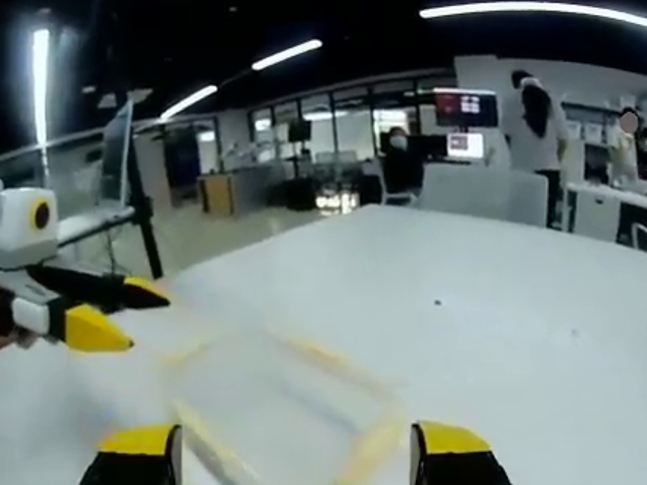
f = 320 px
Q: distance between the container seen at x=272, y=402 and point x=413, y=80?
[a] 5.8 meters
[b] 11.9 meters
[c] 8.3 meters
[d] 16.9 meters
a

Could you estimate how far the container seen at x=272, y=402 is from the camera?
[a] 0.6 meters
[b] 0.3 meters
b

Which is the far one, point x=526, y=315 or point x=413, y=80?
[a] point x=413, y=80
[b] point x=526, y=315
a

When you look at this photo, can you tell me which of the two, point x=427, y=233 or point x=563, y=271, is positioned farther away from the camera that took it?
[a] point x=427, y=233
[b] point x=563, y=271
a

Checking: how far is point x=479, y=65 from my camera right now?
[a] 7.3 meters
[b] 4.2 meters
b

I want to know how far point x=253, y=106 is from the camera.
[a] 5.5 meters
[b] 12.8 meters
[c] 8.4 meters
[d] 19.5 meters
a

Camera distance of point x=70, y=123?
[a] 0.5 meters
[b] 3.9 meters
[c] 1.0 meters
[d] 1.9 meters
b

